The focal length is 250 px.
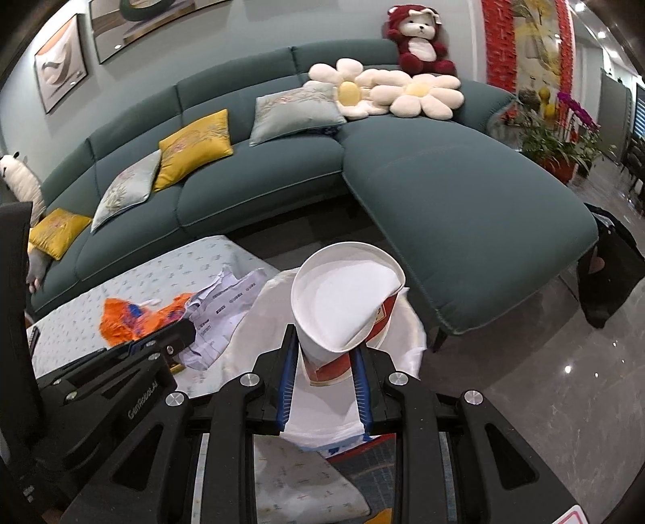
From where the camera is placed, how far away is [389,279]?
10.5cm

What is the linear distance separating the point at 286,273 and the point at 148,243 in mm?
830

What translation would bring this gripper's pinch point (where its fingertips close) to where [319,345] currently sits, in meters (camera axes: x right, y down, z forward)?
(-0.003, -0.008, -0.035)

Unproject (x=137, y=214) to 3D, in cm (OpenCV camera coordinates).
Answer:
(-81.8, -25.0, 85.4)

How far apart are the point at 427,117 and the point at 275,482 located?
4.687 ft

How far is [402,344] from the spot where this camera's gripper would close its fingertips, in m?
0.220

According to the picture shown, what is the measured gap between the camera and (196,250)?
1.689 feet

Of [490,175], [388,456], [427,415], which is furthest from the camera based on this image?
[490,175]

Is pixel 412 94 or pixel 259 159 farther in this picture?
pixel 412 94

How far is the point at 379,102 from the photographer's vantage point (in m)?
1.092

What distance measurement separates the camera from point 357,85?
1.129 m

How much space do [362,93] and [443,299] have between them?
1260 mm

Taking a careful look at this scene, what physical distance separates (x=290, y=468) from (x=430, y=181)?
2.378 feet

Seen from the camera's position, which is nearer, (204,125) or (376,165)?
(376,165)

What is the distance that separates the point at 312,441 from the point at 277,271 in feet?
1.488

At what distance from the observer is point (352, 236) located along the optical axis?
44.11 inches

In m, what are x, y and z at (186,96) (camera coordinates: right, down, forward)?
(-0.811, -1.029, 1.031)

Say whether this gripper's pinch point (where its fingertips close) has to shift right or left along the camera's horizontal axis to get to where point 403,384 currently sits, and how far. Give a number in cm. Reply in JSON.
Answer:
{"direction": "right", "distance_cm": 2.5}

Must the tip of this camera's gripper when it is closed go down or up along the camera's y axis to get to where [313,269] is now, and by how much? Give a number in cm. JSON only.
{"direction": "up", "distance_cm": 3.7}

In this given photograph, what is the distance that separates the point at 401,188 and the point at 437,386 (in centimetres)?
58.5

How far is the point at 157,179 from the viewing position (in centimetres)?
95.4

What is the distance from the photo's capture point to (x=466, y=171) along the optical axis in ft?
2.055

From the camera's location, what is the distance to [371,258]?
0.357ft

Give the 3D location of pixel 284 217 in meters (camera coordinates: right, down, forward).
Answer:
(-0.210, -0.280, 1.281)

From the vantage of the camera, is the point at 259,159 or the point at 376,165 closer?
the point at 376,165

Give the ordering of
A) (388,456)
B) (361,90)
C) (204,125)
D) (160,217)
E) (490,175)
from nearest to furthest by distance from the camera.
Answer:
1. (388,456)
2. (490,175)
3. (160,217)
4. (204,125)
5. (361,90)

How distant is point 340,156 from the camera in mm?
902
